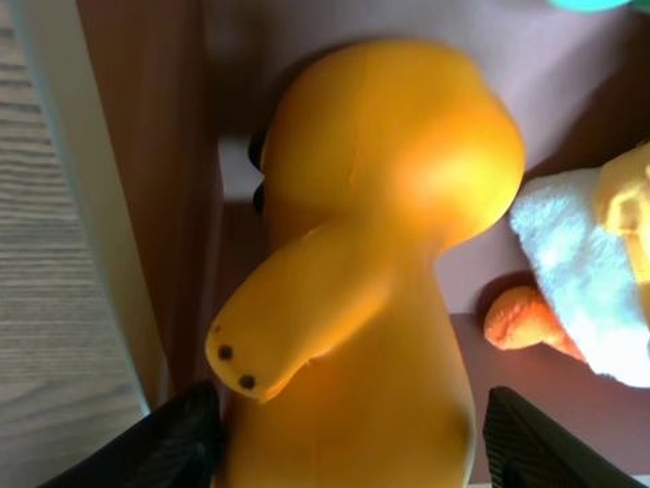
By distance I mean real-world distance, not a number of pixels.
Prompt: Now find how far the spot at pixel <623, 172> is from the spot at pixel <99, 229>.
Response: Close to 13.2 cm.

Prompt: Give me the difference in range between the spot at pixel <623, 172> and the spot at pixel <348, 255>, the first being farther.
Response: Close to 3.5 cm.

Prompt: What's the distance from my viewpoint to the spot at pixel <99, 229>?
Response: About 6.5 cm.

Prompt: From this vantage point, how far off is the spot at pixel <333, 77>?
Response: I'd estimate 10.7 cm.

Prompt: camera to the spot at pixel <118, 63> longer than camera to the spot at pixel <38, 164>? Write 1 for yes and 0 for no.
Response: 0

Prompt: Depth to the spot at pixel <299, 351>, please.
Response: It's roughly 7.6 cm from the lens.

